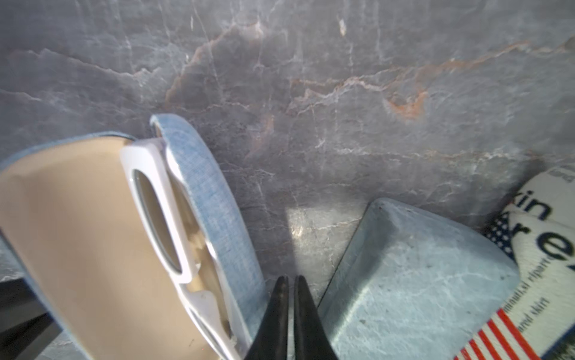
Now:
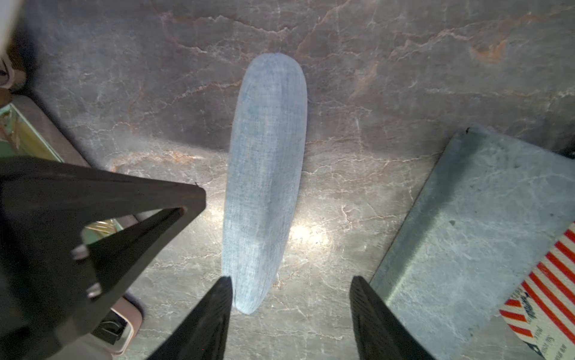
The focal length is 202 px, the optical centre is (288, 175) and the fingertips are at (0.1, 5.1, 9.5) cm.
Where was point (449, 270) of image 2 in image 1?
out of view
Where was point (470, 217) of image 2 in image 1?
[381, 315]
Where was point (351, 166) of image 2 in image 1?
[260, 235]
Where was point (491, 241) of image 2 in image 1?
[406, 337]
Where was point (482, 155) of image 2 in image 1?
[390, 253]
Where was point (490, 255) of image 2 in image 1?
[405, 350]
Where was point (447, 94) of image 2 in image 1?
[362, 155]
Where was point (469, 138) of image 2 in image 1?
[380, 223]
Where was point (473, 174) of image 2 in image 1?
[381, 274]
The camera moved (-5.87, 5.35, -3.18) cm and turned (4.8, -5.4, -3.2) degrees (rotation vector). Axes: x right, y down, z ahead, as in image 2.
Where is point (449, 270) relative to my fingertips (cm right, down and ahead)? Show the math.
Same point in image 1: out of view, so can't triangulate
Depth ≈ 13.4 cm
Right of the camera ≈ 10.7 cm
Down from the camera ≈ 5.9 cm
Offset = (right, down, depth) − fingertips = (10.7, 5.9, 13.4) − (0.1, 5.1, 9.5) = (10.6, 0.8, 3.9) cm
Would closing now pinch that exact spot? no
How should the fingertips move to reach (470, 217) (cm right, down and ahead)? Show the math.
Same point in image 1: (381, 315)
Lens distortion: small
Without the rotation = (381, 315) rotated by (-4.8, 5.4, 3.2) degrees = (403, 356)
Disparity in y = 356 − 217 = 139 px
Pixels from centre = 356 − 175 = 181 px
Depth = (focal length × move down − pixels from centre × move ahead) / disparity = (202 × 5.35 − 181 × (-3.18)) / 139 = (1080.7 − (-575.58)) / 139 = 1656.28 / 139 = 11.9 cm
Right of the camera ≈ 10.7 cm
Down from the camera ≈ 2.3 cm
Offset = (right, down, depth) − fingertips = (10.7, 2.3, 11.9) − (0.1, 5.1, 9.5) = (10.6, -2.8, 2.4) cm
Would closing now pinch that exact spot? no
